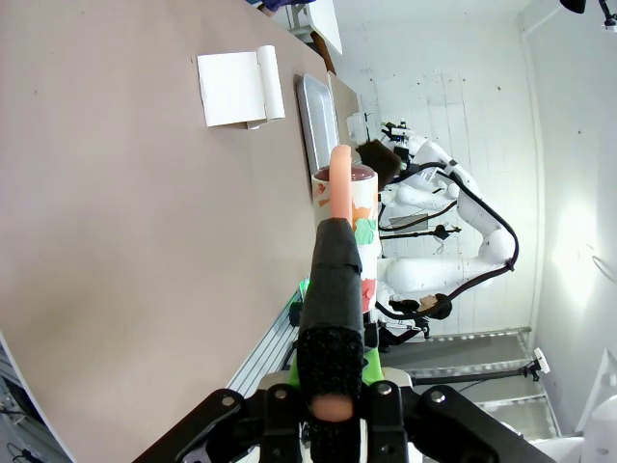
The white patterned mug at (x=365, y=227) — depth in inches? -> around 8.0 in
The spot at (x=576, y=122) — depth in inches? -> around 90.9 in
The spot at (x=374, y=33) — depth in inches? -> around 138.2 in
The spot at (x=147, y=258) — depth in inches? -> around 12.8 in
